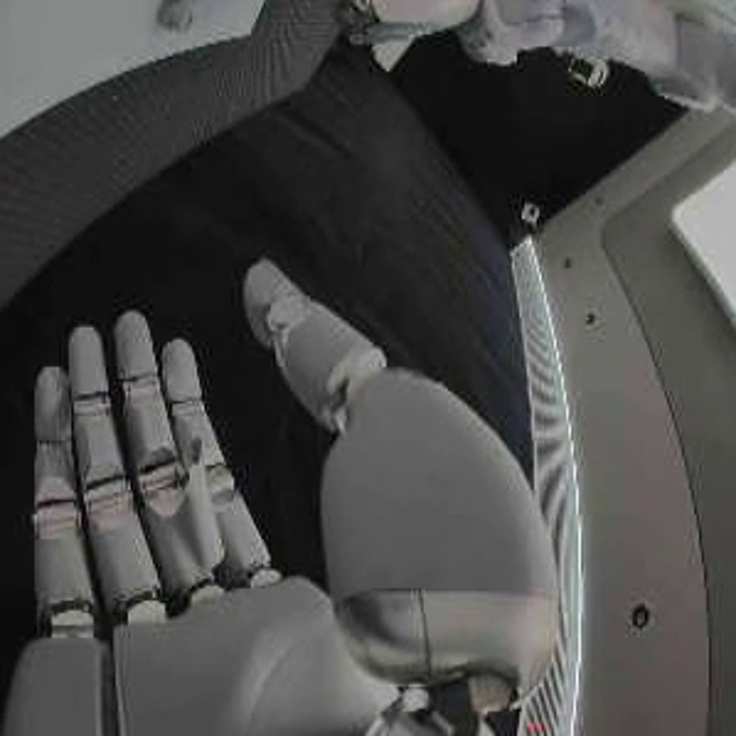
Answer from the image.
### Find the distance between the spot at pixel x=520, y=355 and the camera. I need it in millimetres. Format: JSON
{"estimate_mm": 2264}

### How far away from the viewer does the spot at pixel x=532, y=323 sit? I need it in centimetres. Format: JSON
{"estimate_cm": 244.1}

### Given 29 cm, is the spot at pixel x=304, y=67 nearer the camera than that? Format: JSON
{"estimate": false}

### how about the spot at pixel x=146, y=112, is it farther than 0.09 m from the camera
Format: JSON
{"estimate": true}

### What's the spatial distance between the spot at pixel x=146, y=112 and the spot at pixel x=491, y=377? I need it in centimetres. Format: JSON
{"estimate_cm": 176.7}

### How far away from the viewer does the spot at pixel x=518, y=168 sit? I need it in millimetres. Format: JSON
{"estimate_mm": 2567}

